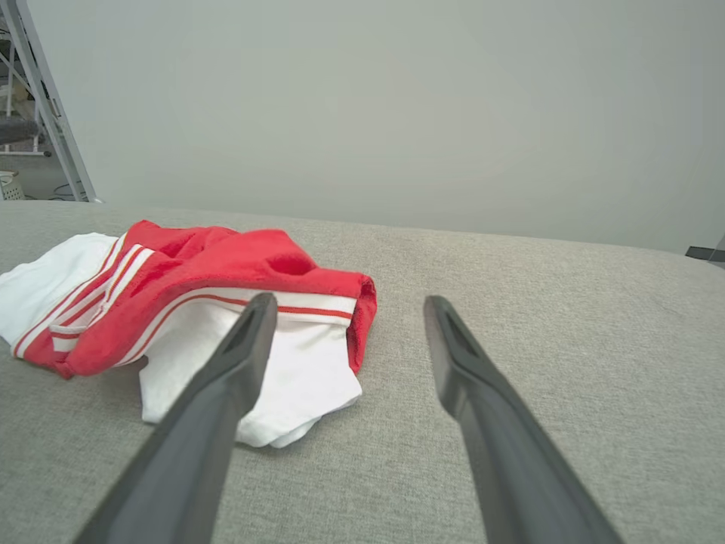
Point <12, 485> is how far from the camera? Roughly is fine.
0.17 m
Is it point <364, 504> or point <357, 406> that's farther from the camera?
Point <357, 406>
What's the distance from my viewpoint to point <101, 98>? Roughly is fine.
0.66 m
How far back from the lens is point <139, 166>? Roughly is fine.
0.73 m
Which one's further back, point <38, 334> or point <396, 78>?
Point <396, 78>
